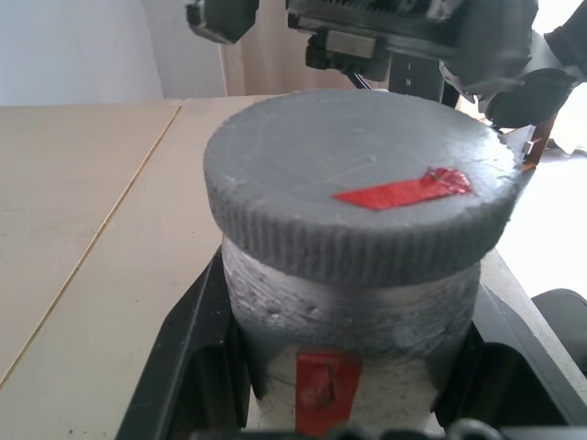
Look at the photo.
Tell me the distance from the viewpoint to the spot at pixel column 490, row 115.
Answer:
32.4 centimeters
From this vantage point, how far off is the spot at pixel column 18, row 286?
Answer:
30.7 centimeters
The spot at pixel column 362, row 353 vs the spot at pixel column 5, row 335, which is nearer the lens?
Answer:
the spot at pixel column 362, row 353
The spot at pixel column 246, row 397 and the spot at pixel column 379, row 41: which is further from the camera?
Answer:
the spot at pixel column 379, row 41
